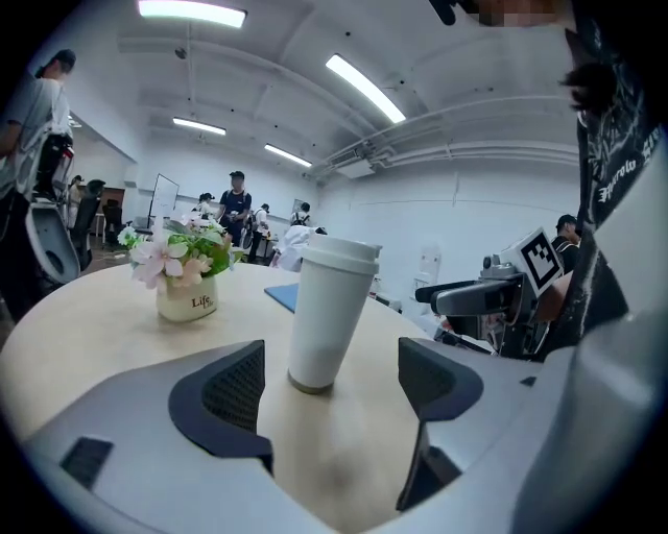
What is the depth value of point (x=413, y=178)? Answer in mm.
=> Roughly 2835 mm.
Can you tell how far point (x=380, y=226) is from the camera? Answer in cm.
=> It's roughly 339.2 cm from the lens.
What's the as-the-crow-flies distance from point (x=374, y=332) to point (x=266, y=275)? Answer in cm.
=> 49.1 cm
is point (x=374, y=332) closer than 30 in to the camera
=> yep
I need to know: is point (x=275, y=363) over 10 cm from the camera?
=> yep
